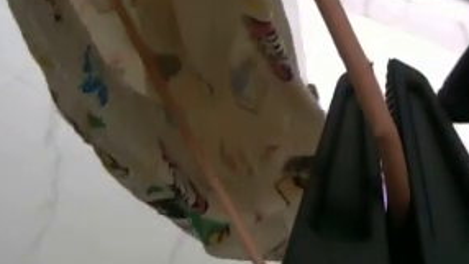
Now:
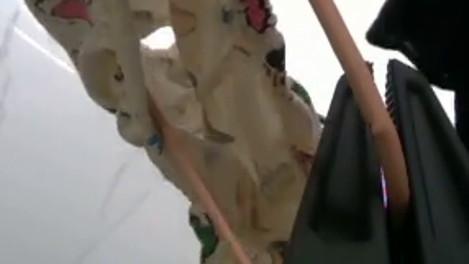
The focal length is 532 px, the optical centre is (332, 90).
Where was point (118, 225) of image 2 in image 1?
out of view
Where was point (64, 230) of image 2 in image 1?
out of view
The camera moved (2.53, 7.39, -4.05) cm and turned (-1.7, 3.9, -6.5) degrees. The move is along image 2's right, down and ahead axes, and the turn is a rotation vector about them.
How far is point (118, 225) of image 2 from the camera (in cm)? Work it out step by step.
Match in image 1: out of view, so can't triangulate
Depth ≈ 111.9 cm
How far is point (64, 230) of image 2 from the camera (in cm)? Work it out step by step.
Match in image 1: out of view, so can't triangulate
Depth ≈ 110.1 cm
